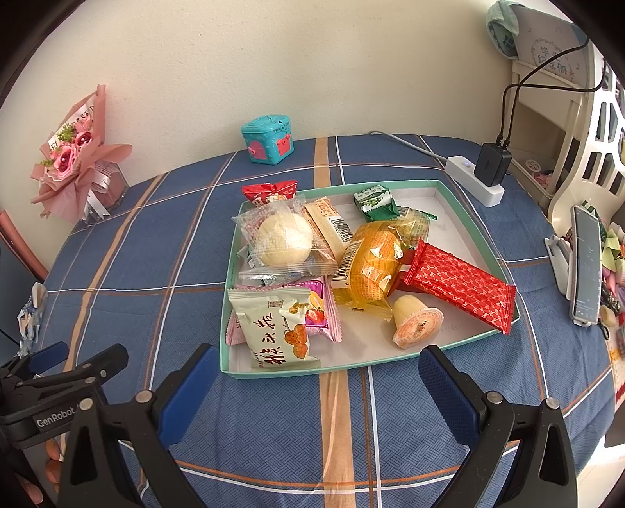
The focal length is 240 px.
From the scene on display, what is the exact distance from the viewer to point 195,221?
353mm

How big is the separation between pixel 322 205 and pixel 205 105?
1.368 feet

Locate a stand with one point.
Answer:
(558, 265)

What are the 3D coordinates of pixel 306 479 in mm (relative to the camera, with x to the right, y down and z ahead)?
(-9, 168, 145)

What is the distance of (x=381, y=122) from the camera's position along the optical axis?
45.4 centimetres

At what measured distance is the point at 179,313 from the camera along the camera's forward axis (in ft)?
0.839

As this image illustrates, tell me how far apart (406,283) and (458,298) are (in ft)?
0.169

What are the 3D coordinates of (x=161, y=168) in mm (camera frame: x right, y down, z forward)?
(-423, -292, 506)

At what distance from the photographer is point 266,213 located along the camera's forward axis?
0.230m

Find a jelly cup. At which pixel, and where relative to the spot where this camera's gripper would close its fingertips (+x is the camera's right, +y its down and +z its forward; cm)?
(416,320), offset (8.0, 0.0, 5.3)

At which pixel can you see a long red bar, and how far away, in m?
(462,283), 0.196 m

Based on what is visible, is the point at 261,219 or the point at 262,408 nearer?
the point at 262,408

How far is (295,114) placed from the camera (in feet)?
1.449

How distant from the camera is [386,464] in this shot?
14.7 centimetres

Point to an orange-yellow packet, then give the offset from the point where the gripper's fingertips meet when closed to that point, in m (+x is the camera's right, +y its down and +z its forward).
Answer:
(374, 266), offset (0.049, -0.044, 0.074)

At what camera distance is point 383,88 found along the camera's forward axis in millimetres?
388

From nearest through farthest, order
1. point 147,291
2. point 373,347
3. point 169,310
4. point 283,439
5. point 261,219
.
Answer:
point 283,439 < point 373,347 < point 261,219 < point 169,310 < point 147,291

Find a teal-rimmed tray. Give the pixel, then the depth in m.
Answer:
(474, 226), 0.248 m

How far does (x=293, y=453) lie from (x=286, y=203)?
0.758 feet

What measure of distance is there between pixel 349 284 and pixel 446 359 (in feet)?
0.405

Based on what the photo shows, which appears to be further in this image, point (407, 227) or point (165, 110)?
point (165, 110)

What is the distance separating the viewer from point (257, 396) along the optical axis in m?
0.195
